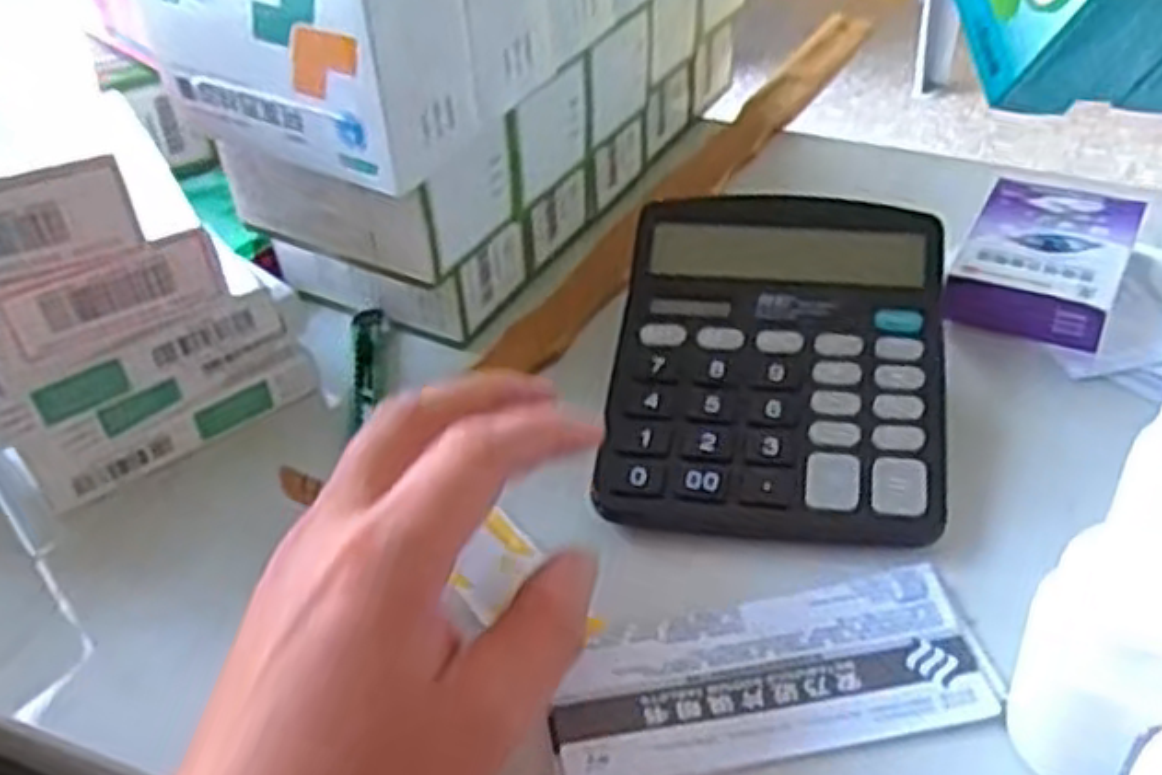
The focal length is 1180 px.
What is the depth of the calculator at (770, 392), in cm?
43.4
